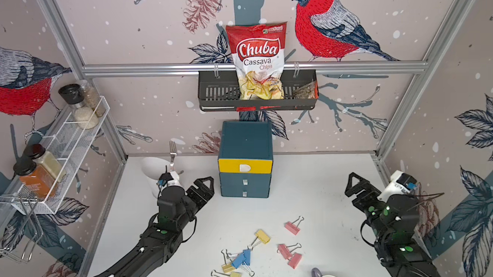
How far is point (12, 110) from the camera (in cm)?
69.6
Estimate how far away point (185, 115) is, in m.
1.135
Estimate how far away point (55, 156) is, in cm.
70.3
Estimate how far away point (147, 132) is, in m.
1.196
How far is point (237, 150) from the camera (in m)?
0.937
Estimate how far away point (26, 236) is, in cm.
73.4
